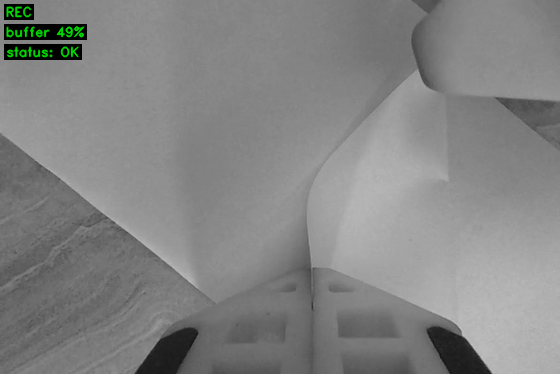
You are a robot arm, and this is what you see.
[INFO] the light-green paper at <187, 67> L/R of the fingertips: Left
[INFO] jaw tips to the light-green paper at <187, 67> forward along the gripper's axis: 19 millimetres
